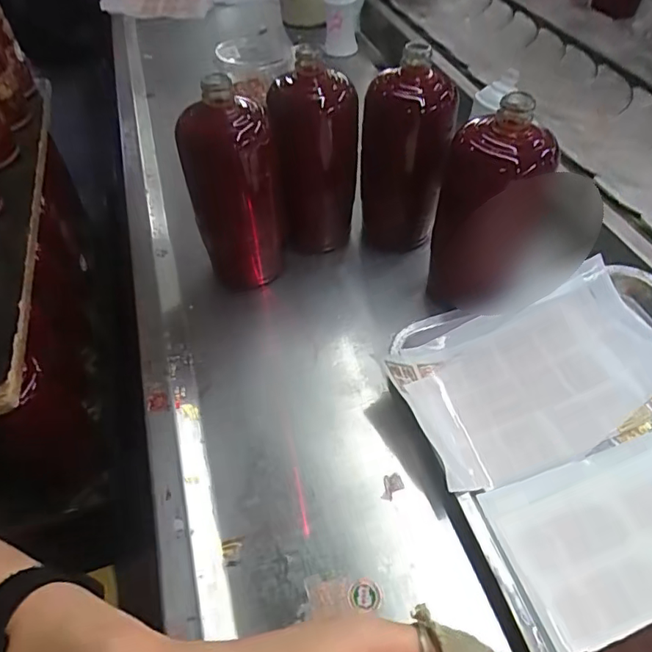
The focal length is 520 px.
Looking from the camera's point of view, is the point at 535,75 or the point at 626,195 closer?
the point at 626,195

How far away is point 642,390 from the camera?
42.4 centimetres

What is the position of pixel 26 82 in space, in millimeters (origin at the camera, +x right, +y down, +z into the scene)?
(-412, -334, 715)

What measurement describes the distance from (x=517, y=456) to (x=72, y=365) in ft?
1.814

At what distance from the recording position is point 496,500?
1.216 ft

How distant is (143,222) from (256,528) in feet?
1.300

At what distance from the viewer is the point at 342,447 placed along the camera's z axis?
0.406 metres

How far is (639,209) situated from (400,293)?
0.280 metres

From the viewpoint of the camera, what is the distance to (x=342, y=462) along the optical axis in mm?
398

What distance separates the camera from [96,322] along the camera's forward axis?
0.675 meters

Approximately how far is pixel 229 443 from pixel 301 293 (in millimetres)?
182

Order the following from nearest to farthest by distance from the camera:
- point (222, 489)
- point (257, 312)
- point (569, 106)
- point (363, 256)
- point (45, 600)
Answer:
point (45, 600)
point (222, 489)
point (257, 312)
point (363, 256)
point (569, 106)

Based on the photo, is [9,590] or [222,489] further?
[222,489]

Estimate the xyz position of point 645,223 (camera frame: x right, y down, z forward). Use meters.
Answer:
(0.332, -0.107, 0.542)

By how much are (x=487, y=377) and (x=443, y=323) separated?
0.199 ft

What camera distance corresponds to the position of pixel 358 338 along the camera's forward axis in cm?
48.5

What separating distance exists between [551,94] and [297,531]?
2.075 ft

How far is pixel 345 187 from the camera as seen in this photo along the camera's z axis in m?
0.537

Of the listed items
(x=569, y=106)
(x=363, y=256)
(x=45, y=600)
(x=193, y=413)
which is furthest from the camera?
(x=569, y=106)

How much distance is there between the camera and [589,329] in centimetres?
45.8

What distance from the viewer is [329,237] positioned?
21.95 inches

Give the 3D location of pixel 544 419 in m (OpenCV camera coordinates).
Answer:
(0.175, 0.075, 0.417)

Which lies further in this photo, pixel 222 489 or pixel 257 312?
pixel 257 312
